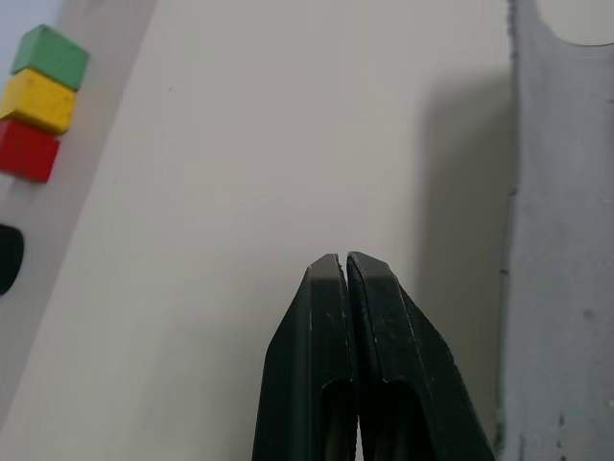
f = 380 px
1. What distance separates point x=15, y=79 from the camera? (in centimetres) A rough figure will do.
That's 32 centimetres.
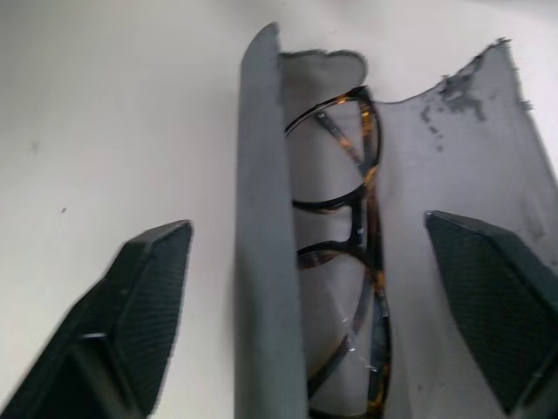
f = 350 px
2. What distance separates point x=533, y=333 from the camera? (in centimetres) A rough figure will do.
That's 6 centimetres.
